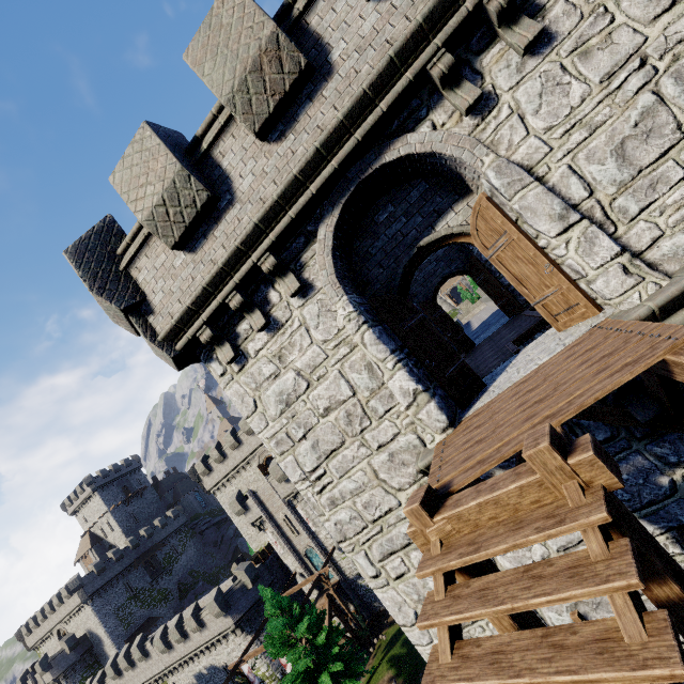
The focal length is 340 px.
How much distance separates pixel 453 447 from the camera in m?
4.80

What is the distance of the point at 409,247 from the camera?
22.1 feet

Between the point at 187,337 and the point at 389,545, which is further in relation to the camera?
the point at 187,337

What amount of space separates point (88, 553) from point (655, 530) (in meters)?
88.6

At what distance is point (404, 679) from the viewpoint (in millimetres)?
23359

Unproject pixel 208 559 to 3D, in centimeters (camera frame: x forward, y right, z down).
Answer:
(6719, -2614, 4273)

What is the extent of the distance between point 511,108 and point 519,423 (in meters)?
4.50

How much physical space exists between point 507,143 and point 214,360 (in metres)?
6.52

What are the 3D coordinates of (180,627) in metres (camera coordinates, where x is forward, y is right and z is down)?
(35.25, -16.69, 29.47)

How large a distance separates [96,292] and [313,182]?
487cm

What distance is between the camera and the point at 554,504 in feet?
8.80

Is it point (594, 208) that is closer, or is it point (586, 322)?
point (594, 208)

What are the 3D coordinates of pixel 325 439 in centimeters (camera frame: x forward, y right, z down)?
(655, -32, 187)

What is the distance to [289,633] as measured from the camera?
2208 centimetres

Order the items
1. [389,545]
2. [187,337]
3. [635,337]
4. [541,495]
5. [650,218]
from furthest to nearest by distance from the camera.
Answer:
[187,337] → [389,545] → [650,218] → [635,337] → [541,495]

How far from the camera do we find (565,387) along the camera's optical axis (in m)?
3.81

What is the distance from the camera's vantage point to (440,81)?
5.01 metres

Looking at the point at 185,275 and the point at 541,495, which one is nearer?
the point at 541,495

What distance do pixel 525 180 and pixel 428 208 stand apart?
197cm

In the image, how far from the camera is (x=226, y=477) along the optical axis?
41.2 metres

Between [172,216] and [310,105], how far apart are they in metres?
3.06

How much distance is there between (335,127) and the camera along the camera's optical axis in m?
5.37

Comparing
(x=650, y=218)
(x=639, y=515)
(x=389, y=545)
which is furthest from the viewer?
(x=389, y=545)
